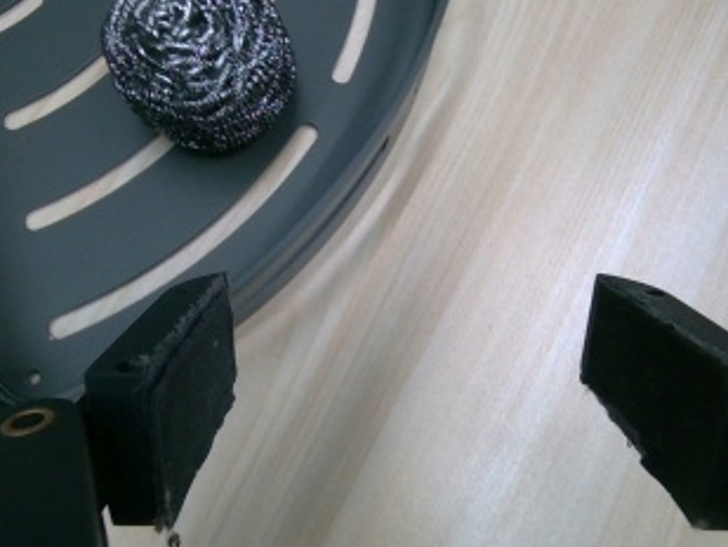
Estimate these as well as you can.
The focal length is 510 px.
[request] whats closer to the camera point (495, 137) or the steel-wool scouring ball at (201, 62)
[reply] the steel-wool scouring ball at (201, 62)
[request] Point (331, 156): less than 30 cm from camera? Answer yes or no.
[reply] yes
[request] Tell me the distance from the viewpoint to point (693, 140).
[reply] roughly 20.5 cm
